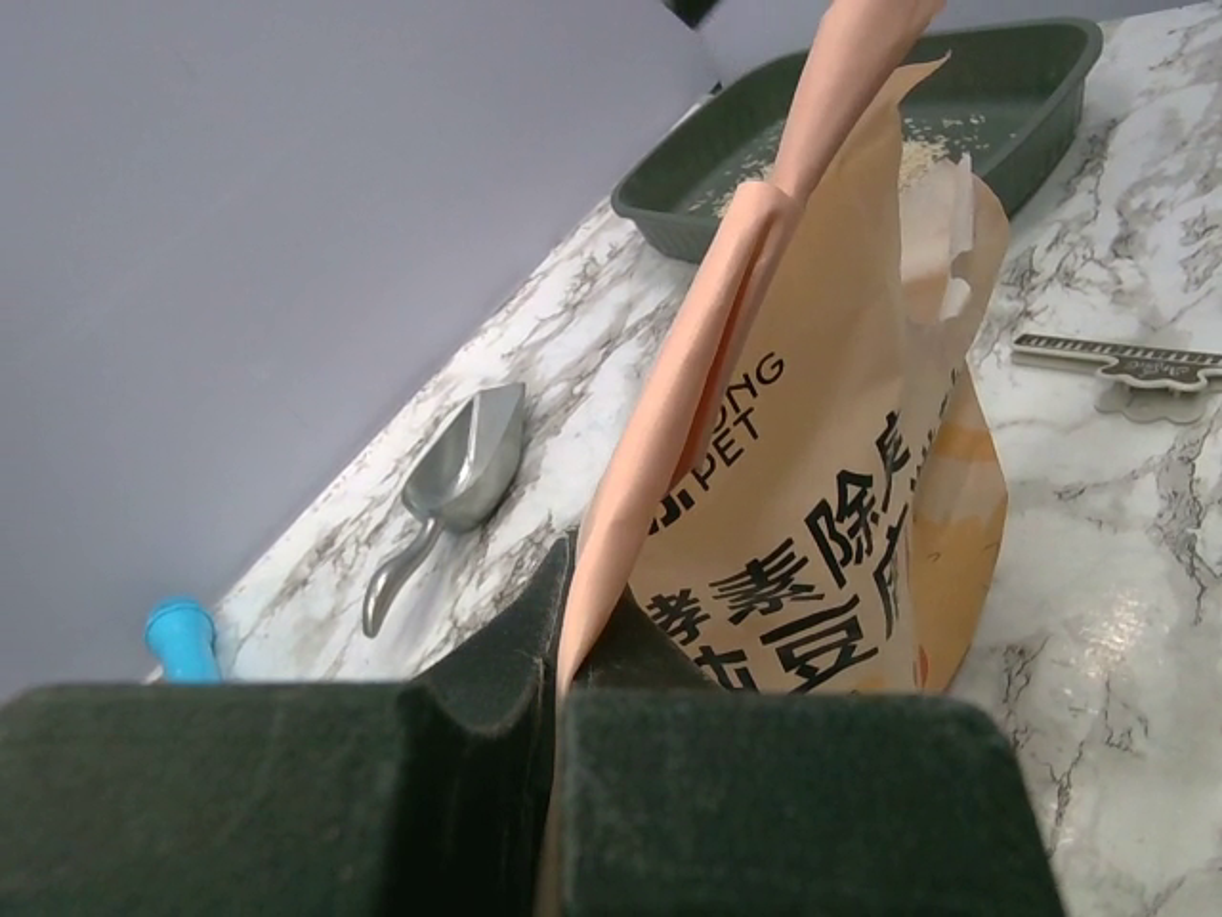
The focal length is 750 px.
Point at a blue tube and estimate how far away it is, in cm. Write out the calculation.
Pixel: (180, 631)
Opposite edges: (148, 646), (212, 638)
Apparent span = sqrt((212 - 148)^2 + (646 - 638)^2) = 64 px
Real span: about 4.9 cm
Distance = focal length * real span / apparent span = 750 * 4.9 / 64 = 57.4 cm
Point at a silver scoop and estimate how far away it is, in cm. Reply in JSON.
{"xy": [461, 478], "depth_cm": 58.9}
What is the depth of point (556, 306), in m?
0.735
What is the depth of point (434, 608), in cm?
51.8
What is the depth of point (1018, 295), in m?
0.457
